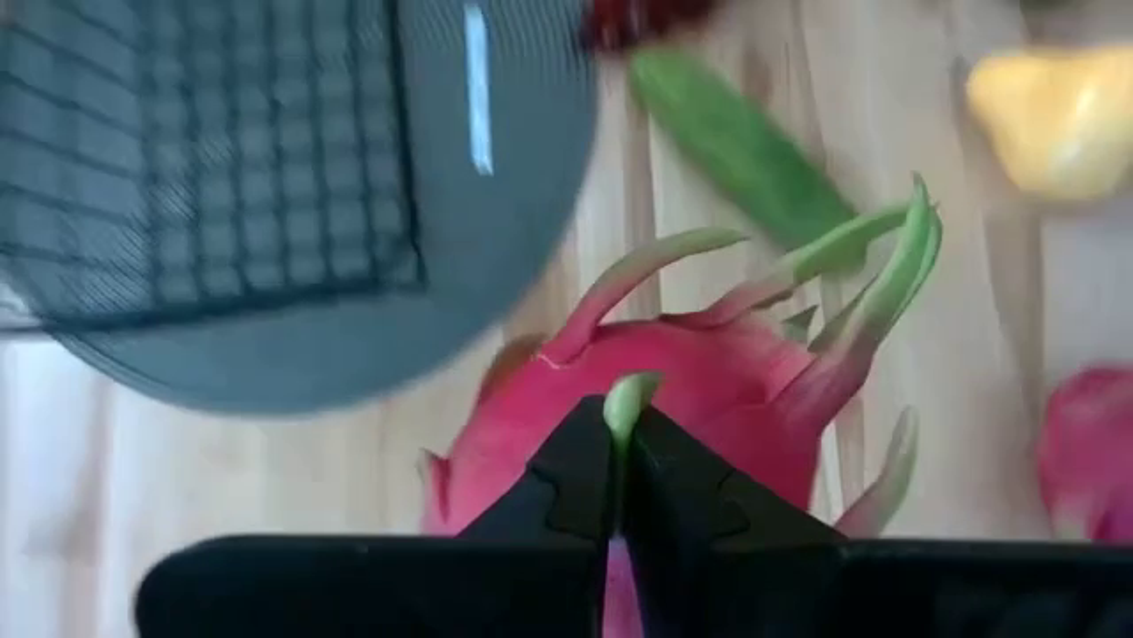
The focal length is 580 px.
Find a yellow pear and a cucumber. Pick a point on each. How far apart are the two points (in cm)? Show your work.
Yellow pear: at (1048, 94), depth: about 26.9 cm
Cucumber: at (746, 153), depth: about 28.7 cm
Difference in the image plane: about 14.1 cm
Depth difference = 28.7 - 26.9 = 1.8 cm
Straight-line distance = sqrt(difference in the image plane^2 + depth difference^2) = sqrt(14.1^2 + 1.8^2) = 14.2 cm
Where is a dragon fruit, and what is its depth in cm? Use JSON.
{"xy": [1087, 433], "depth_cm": 24.9}
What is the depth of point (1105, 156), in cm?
26.0
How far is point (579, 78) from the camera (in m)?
0.331
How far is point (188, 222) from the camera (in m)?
0.327
